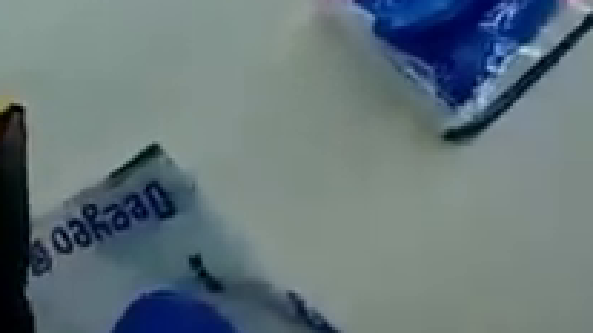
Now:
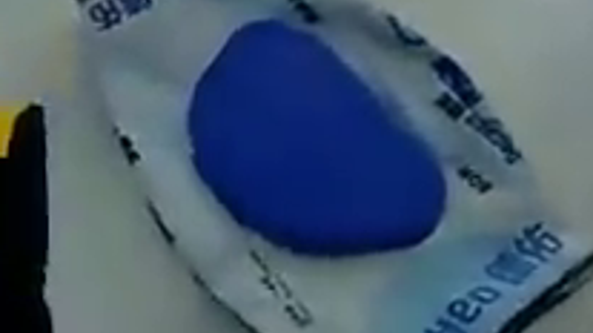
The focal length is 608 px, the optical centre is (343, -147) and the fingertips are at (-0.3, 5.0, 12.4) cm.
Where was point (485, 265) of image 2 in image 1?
out of view
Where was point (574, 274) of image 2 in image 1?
out of view
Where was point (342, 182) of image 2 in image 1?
out of view
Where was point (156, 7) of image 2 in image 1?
[55, 268]
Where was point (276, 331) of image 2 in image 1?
out of view
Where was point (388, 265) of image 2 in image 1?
out of view
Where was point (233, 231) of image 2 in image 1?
out of view
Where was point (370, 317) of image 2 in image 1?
out of view
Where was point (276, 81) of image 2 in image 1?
out of view
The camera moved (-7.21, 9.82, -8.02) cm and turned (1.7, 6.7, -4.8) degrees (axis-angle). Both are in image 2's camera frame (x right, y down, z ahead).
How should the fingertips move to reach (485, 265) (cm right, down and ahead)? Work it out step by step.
Same point in image 1: out of view, so can't triangulate
Depth by eye ~ 16.7 cm
Right of the camera ~ 4.8 cm
Down from the camera ~ 13.9 cm
Offset = (right, down, depth) - fingertips = (4.8, 13.9, 16.7) - (-0.3, 5.0, 12.4) = (5.1, 8.9, 4.3) cm
Between the fingers? no
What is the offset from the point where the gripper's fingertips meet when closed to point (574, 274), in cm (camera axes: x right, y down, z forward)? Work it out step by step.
Same point in image 1: out of view, so can't triangulate
Depth by eye ~ 15.9 cm
Right of the camera ~ 7.8 cm
Down from the camera ~ 14.2 cm
Offset = (right, down, depth) - fingertips = (7.8, 14.2, 15.9) - (-0.3, 5.0, 12.4) = (8.1, 9.2, 3.5) cm
Between the fingers? no
